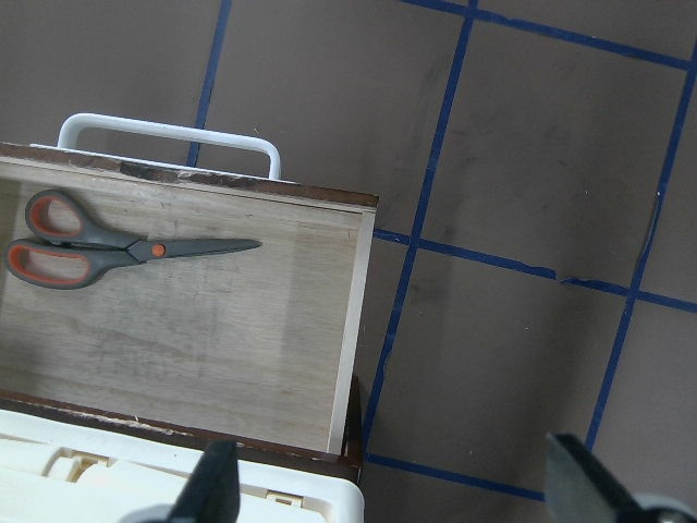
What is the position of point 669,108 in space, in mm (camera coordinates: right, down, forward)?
(323, -157, 509)

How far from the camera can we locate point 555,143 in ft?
1.68

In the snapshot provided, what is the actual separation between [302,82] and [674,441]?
1.786 feet

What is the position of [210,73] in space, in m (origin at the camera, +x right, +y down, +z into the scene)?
(-0.141, -0.192, 0.512)

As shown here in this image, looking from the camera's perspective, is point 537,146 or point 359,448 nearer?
point 359,448

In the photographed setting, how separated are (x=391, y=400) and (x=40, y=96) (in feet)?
1.57

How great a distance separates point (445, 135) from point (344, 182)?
0.371ft

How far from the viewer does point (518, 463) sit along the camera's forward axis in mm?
541

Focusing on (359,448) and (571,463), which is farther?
(359,448)

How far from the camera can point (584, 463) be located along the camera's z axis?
0.407 feet

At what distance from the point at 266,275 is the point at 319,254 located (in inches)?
1.82

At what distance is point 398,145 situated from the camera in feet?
1.69

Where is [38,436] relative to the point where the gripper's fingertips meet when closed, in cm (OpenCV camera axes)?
(-20.0, 4.7, 14.3)

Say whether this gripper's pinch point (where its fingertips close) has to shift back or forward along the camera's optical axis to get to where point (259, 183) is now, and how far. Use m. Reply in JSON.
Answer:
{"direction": "forward", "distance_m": 0.186}

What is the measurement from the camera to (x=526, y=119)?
1.679 feet

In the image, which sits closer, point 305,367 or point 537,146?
point 305,367

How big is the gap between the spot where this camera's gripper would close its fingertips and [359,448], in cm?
21.2

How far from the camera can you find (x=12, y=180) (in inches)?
15.99

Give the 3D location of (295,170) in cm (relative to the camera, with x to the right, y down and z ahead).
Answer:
(-5.6, -9.5, 51.8)

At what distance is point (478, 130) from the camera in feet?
1.68

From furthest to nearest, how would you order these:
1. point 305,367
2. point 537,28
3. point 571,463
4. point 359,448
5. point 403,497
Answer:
point 403,497 > point 537,28 > point 305,367 > point 359,448 > point 571,463

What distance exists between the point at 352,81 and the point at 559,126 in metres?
0.21

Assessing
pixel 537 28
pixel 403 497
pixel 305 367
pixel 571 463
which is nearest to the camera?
pixel 571 463

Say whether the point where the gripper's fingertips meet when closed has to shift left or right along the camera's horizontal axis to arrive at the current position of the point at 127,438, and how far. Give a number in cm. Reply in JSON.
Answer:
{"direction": "left", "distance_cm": 15.4}

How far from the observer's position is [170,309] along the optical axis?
40.8 centimetres

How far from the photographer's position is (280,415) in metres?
0.41

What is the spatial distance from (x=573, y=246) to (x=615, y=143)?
0.11 meters
